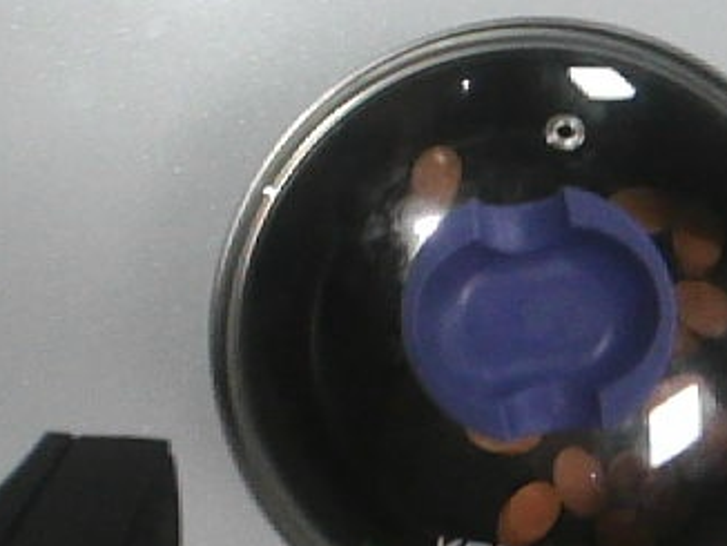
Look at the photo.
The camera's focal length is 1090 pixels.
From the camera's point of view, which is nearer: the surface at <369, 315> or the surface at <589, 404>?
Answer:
the surface at <589, 404>
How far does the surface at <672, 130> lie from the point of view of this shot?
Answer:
29.2 cm
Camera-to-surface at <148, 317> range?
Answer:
39.0 cm
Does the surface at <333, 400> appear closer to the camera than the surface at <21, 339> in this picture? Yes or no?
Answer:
yes
